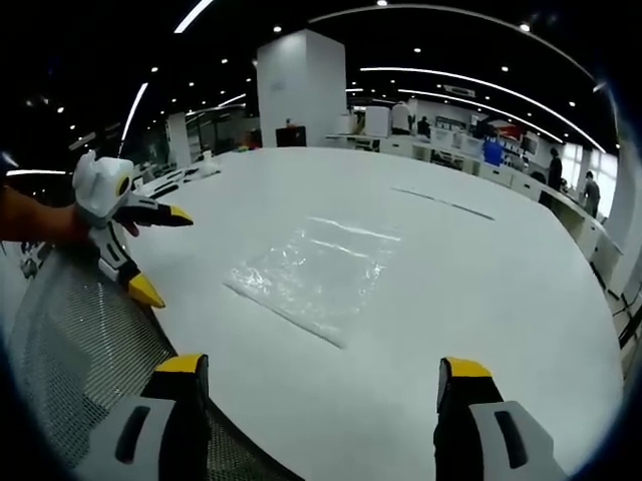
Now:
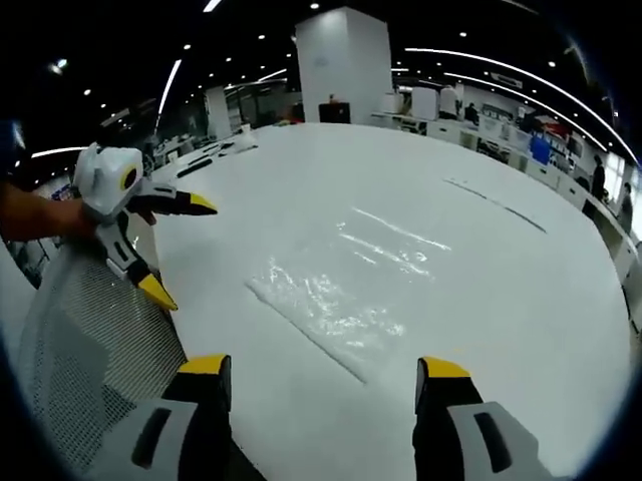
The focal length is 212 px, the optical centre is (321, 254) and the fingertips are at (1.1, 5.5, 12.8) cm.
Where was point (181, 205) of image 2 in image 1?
[162, 216]
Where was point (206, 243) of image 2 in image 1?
[183, 251]
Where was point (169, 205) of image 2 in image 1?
[151, 217]
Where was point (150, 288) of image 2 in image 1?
[141, 286]
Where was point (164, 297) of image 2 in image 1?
[153, 295]
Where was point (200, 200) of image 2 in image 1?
[179, 212]
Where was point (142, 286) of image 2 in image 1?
[133, 284]
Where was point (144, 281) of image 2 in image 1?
[135, 279]
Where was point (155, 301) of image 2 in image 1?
[145, 299]
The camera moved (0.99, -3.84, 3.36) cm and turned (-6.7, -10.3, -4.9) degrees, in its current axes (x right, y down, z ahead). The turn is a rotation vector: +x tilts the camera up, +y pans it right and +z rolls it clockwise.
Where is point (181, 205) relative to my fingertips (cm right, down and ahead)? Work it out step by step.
Same point in image 1: (162, 216)
Lens distortion: too large to triangulate
Depth ≈ 23.4 cm
Right of the camera ≈ -18.9 cm
Down from the camera ≈ -6.6 cm
From the fingertips = (right, down, depth) − fingertips = (-18.9, -6.6, 23.4) − (1.1, 5.5, 12.8) = (-20.0, -12.1, 10.6) cm
Would closing now pinch that exact spot? no
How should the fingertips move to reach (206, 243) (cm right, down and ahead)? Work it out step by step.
Same point in image 1: (183, 251)
Lens distortion: too large to triangulate
Depth ≈ 29.9 cm
Right of the camera ≈ -18.2 cm
Down from the camera ≈ -1.9 cm
From the fingertips = (right, down, depth) − fingertips = (-18.2, -1.9, 29.9) − (1.1, 5.5, 12.8) = (-19.3, -7.4, 17.1) cm
Would closing now pinch that exact spot? no
